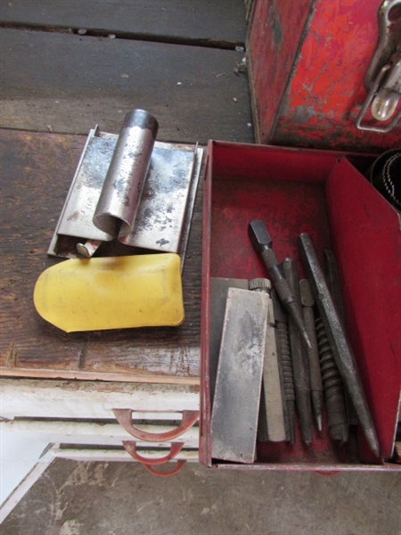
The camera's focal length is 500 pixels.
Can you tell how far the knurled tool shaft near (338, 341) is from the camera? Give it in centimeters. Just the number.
39
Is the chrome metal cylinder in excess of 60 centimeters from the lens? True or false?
False.
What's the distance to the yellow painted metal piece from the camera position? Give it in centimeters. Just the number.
37
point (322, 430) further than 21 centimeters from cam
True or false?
True.
